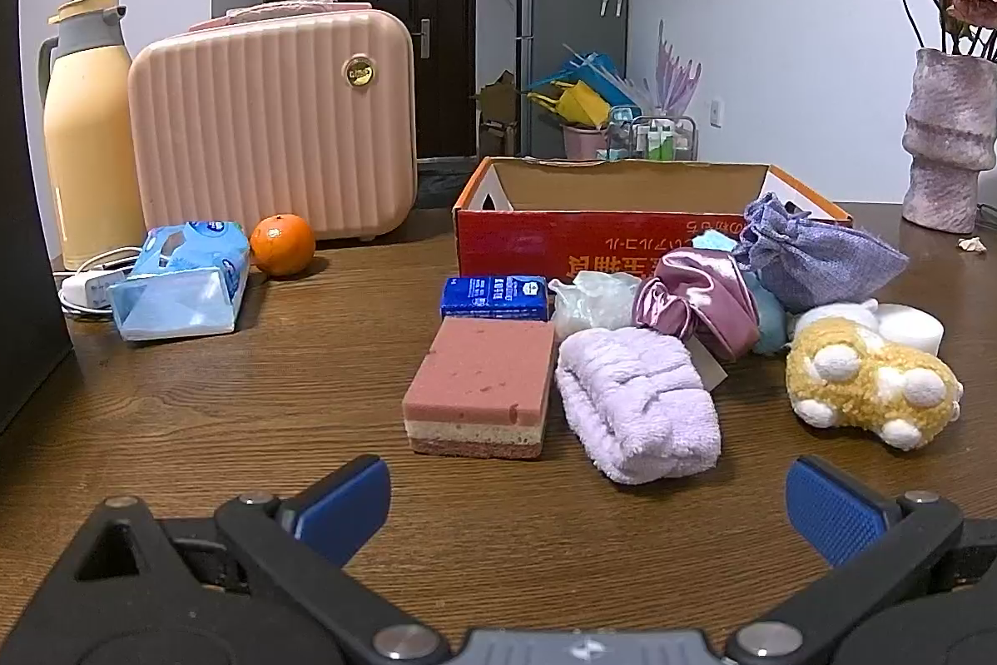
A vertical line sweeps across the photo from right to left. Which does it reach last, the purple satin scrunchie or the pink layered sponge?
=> the pink layered sponge
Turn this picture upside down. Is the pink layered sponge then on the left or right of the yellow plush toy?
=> right
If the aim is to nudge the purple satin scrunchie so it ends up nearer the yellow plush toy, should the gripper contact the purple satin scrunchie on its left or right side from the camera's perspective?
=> left
